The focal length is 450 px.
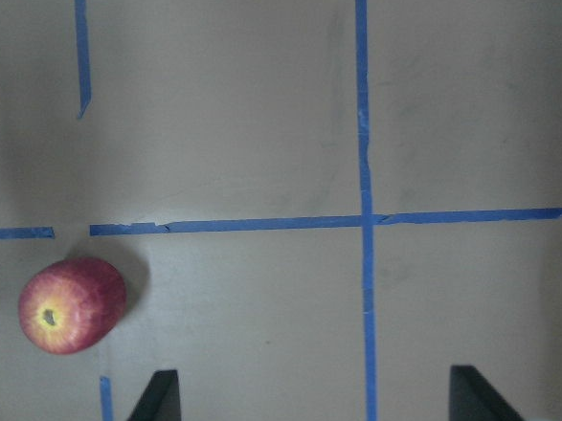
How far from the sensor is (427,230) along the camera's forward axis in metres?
0.400

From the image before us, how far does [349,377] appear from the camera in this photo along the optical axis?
0.409 metres

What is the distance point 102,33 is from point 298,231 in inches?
9.54

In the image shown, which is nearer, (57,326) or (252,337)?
(57,326)

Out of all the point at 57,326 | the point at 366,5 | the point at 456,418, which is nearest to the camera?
the point at 456,418

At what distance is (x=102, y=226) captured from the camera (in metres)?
0.400

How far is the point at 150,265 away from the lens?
0.403 metres

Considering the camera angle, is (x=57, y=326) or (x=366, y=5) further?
(x=366, y=5)

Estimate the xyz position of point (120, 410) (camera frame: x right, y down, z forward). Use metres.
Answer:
(-0.150, 0.187, 0.412)

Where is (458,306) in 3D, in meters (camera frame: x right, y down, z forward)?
(0.161, 0.088, 0.405)

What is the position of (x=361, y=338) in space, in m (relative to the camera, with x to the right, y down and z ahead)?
(0.074, 0.117, 0.407)

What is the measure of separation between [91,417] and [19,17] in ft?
1.202

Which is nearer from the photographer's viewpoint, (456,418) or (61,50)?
(456,418)

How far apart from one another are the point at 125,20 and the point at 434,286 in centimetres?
35.9

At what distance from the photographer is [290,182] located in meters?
0.396

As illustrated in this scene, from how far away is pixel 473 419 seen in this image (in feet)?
0.413

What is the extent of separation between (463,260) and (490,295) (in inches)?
1.60

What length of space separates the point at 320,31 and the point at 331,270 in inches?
8.27

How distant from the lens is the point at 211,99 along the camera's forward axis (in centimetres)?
39.1

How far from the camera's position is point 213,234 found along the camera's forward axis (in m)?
0.400

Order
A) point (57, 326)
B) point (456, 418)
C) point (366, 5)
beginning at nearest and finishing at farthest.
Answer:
point (456, 418) < point (57, 326) < point (366, 5)

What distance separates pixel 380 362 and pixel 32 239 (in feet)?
1.105

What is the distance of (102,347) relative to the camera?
0.409 meters
